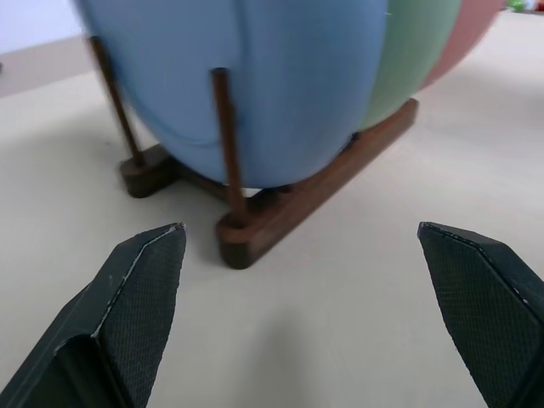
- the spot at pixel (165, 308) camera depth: 8.3 centimetres
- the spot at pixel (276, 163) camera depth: 15.0 centimetres
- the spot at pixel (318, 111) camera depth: 12.4 centimetres
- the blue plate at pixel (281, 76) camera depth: 11.4 centimetres
